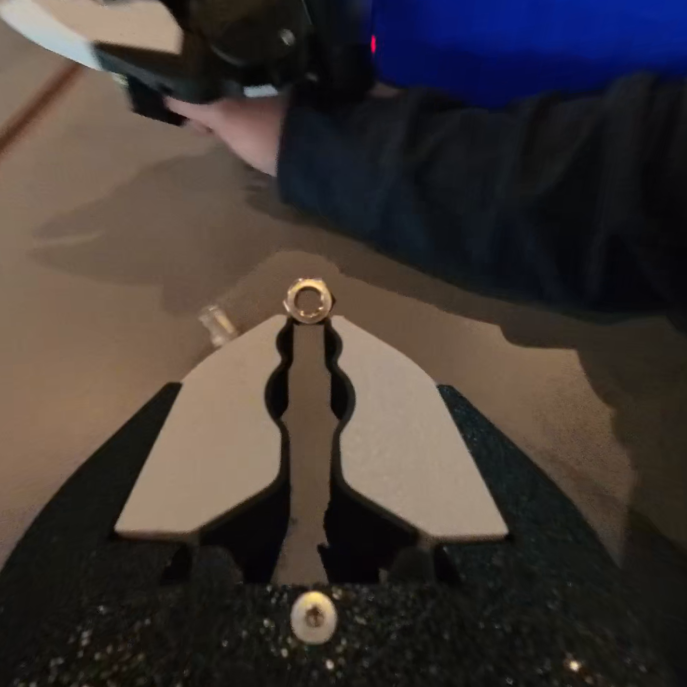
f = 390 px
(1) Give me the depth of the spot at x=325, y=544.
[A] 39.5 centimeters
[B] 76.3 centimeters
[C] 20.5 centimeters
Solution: [C] 20.5 centimeters
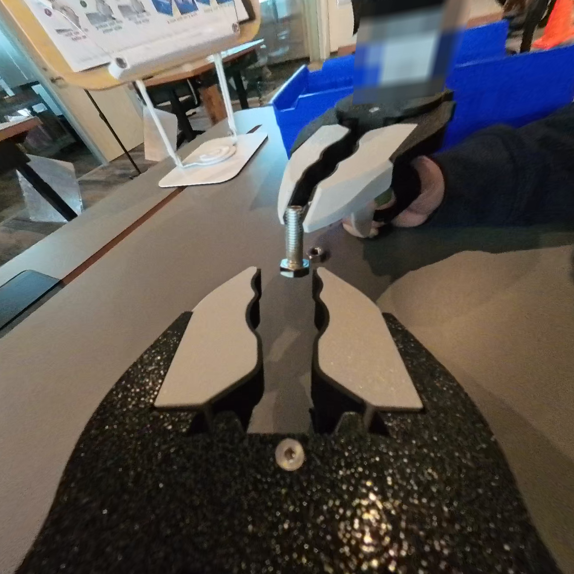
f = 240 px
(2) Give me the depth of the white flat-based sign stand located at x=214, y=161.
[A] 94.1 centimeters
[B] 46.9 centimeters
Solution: [B] 46.9 centimeters
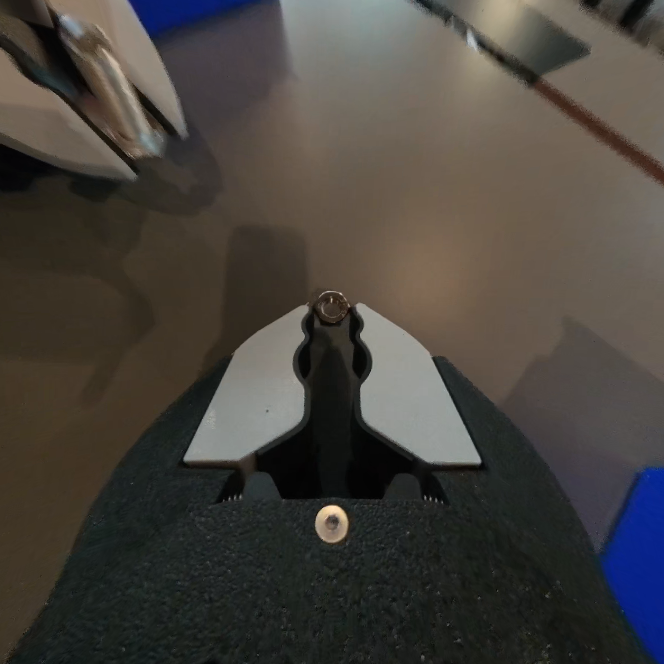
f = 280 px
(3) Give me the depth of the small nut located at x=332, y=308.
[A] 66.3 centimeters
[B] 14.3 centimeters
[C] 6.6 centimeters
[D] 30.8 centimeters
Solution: [B] 14.3 centimeters
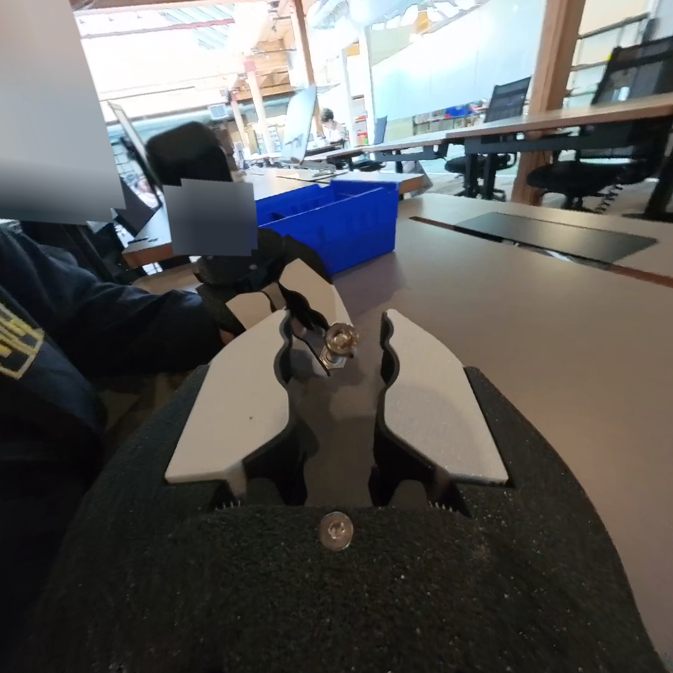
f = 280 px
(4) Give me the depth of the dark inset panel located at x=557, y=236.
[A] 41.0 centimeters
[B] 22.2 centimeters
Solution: [A] 41.0 centimeters
